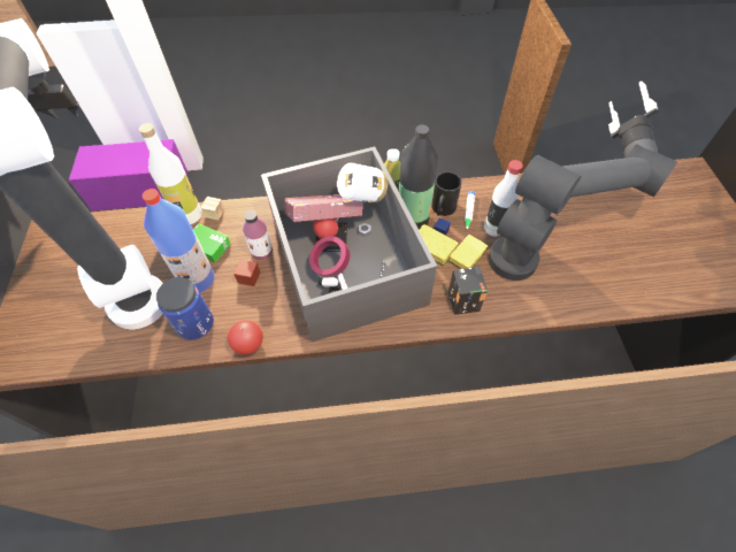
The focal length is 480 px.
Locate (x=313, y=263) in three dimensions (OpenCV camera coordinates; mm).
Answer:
(-134, -30, 1178)

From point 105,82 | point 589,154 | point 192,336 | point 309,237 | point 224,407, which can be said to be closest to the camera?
point 192,336

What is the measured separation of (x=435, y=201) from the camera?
4.320ft

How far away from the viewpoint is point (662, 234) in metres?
1.296

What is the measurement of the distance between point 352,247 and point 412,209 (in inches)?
7.35

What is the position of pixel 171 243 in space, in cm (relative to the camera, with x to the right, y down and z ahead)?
(-42.4, -7.1, 104.1)

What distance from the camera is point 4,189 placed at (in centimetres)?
74.5

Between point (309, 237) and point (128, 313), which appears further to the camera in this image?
point (309, 237)

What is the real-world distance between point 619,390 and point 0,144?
1119 mm

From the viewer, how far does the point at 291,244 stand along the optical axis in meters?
1.287

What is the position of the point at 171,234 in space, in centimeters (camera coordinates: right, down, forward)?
(-41.6, -8.9, 102.1)

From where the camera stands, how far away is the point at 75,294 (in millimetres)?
1210

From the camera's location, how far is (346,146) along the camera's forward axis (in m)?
2.651

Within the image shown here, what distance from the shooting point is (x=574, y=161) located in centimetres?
256.7

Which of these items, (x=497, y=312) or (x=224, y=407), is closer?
(x=497, y=312)

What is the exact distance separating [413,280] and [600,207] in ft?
2.161

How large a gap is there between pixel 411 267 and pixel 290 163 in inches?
62.25

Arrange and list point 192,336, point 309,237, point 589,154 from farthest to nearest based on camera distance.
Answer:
point 589,154 → point 309,237 → point 192,336

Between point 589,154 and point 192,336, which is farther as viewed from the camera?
point 589,154

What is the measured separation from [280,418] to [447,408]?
0.318m

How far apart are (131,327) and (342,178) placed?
0.613 metres

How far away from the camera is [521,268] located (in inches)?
47.13

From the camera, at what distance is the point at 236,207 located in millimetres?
1366
